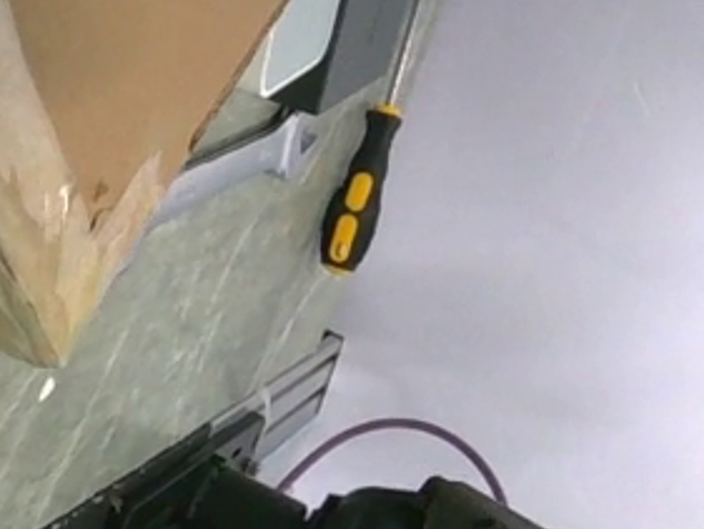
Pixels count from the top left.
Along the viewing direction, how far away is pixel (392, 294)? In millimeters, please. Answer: 852 mm.
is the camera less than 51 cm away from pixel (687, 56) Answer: no
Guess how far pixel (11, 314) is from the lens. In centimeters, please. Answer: The camera is 20.8 cm from pixel (11, 314).
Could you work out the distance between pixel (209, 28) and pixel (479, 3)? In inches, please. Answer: The distance is about 23.3 in.
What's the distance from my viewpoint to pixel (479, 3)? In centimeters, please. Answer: Close to 80.6 cm.
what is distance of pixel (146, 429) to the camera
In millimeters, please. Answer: It's roughly 508 mm from the lens.
